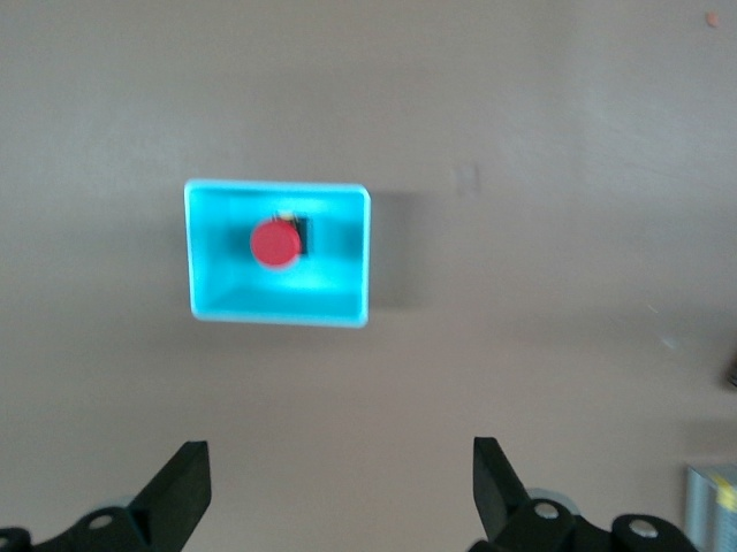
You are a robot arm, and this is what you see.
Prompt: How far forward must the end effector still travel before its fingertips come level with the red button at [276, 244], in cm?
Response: 18.0

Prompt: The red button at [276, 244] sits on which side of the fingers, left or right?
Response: left

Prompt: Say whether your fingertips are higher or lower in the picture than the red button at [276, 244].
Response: lower

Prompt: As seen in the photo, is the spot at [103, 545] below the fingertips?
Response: yes

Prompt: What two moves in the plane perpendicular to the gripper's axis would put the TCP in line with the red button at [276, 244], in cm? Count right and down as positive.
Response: (-6.2, -7.4)

